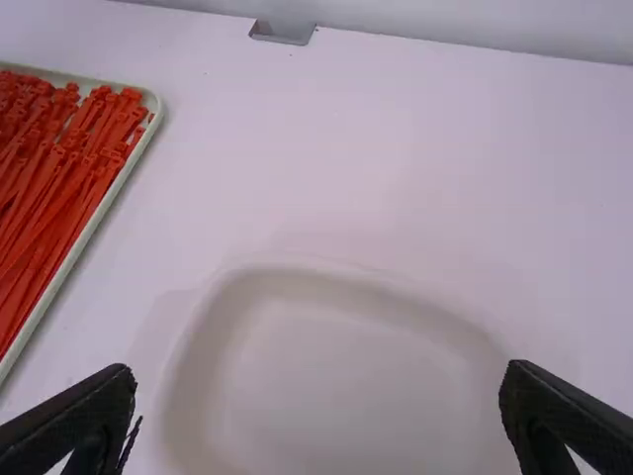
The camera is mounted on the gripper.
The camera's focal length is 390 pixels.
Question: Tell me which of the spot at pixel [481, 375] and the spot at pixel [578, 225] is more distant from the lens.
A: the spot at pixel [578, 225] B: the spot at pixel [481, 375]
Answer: A

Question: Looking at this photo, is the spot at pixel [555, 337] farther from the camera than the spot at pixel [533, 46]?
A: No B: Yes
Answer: A

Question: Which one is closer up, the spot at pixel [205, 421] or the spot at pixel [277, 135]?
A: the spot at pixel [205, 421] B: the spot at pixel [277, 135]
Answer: A

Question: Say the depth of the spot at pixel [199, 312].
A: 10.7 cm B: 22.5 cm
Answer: B

